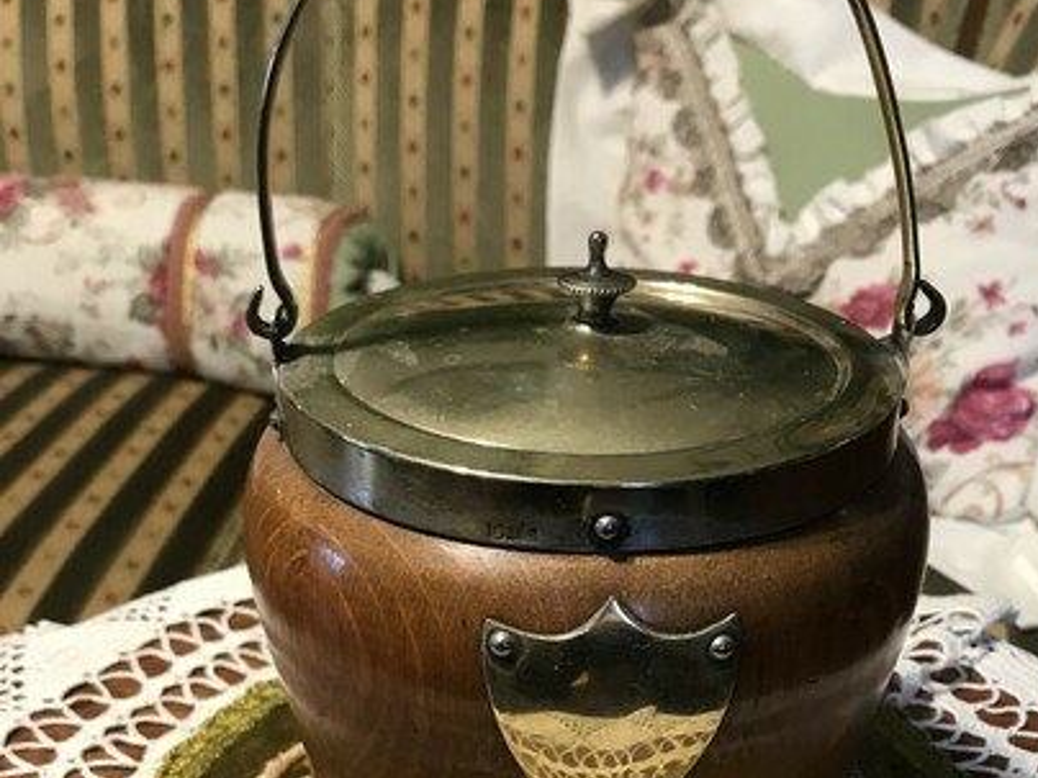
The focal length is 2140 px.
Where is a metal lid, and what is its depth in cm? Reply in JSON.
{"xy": [592, 406], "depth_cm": 48.1}
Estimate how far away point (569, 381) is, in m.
0.492
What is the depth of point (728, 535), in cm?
46.8
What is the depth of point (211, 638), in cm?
68.8
